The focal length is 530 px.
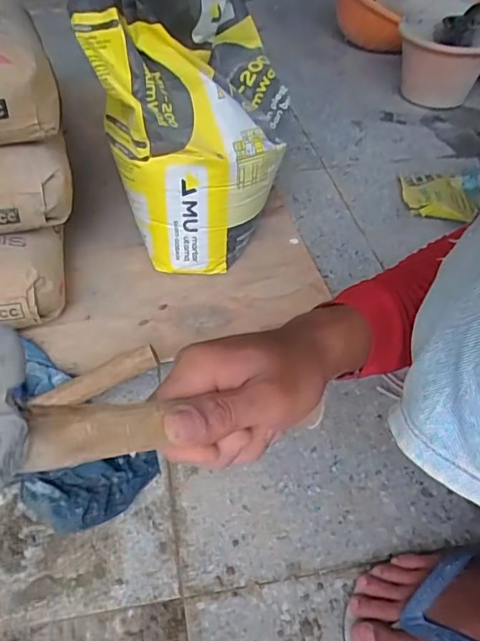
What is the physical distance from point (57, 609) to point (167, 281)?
19.27 inches

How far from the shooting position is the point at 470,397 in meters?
0.28

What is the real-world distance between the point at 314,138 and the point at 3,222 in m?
0.75

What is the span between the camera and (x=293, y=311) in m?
0.83

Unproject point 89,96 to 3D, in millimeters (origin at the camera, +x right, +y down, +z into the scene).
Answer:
(-335, -499, 1165)

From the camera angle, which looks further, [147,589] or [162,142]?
[162,142]

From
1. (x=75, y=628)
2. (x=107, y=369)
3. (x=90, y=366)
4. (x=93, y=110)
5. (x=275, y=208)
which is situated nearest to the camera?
(x=75, y=628)

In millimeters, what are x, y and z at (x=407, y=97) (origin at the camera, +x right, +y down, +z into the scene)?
(419, -558, 1333)

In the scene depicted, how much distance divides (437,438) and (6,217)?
61.3 cm

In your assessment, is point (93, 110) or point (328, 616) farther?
point (93, 110)

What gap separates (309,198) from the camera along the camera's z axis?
3.432 ft

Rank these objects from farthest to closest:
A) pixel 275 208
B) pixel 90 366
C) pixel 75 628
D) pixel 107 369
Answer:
pixel 275 208 > pixel 90 366 > pixel 107 369 > pixel 75 628

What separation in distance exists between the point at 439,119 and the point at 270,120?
64.0 cm

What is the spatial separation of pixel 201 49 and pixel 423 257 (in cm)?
56.4

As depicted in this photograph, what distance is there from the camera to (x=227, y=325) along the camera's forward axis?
799mm

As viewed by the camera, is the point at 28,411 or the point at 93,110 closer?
the point at 28,411

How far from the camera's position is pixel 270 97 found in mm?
869

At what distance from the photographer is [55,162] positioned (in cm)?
70.8

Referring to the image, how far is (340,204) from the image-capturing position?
3.429 ft

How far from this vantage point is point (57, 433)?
0.21m

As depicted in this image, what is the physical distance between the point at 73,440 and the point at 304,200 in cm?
88.8

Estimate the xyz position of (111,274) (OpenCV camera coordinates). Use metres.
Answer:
(-0.212, -0.077, 0.870)

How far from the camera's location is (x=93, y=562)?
573 millimetres
